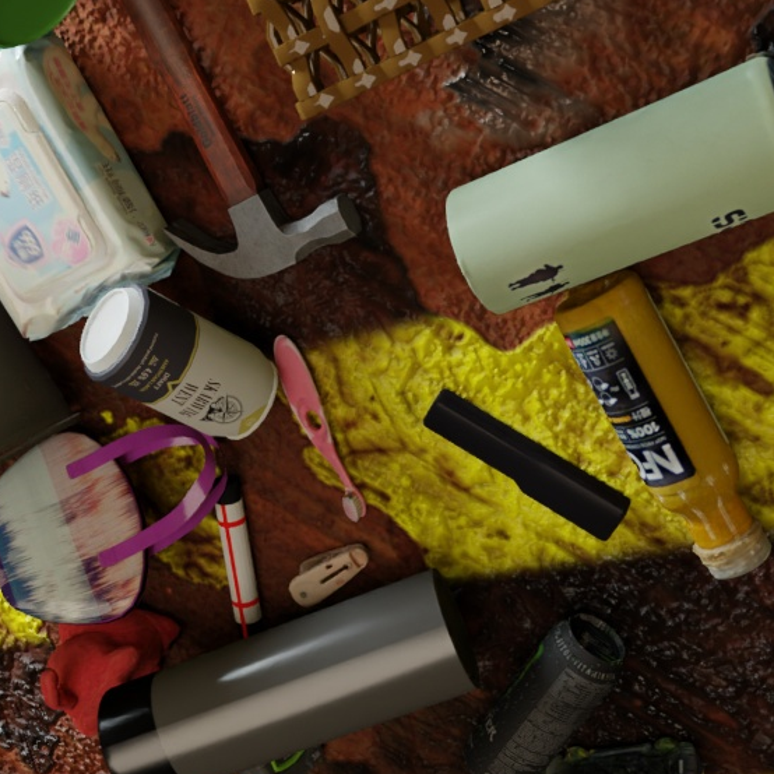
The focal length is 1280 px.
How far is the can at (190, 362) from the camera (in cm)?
80.0
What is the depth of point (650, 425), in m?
0.711
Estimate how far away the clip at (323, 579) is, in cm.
86.8
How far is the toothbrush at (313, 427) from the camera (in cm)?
83.7
